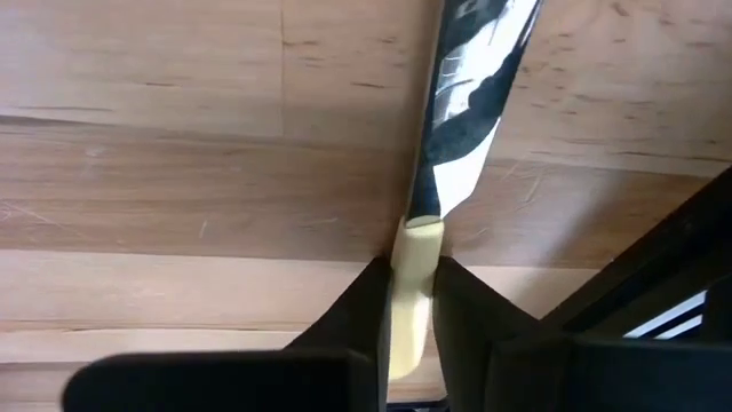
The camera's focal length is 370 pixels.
Prompt: How far is the spot at pixel (x=10, y=341) from where the picture was taken?
A) 11.6 cm
B) 6.0 cm
Response: A) 11.6 cm

Prompt: How far is the spot at pixel (x=561, y=185) from where the picture was taken?
A) 8.4 cm
B) 5.0 cm
Response: A) 8.4 cm

Prompt: How far is the spot at pixel (x=265, y=341) from where the picture was taken?
A) 13.1 cm
B) 7.8 cm
C) 22.1 cm
Response: A) 13.1 cm

Prompt: How far is the knife at pixel (x=459, y=126) from where the picture was taken?
A) 4.7 cm
B) 6.5 cm
Response: B) 6.5 cm

Prompt: How far is the spot at pixel (x=567, y=240) from where the picture was taken?
A) 10.0 cm
B) 16.9 cm
Response: A) 10.0 cm

Prompt: How far is the spot at pixel (x=265, y=201) from where the picture was taken?
A) 14.3 cm
B) 2.5 cm
C) 4.4 cm
D) 8.0 cm
Response: D) 8.0 cm

Prompt: Would the spot at pixel (x=583, y=286) be farther from the viewpoint than the spot at pixel (x=530, y=94)?
A) No
B) Yes
Response: B) Yes

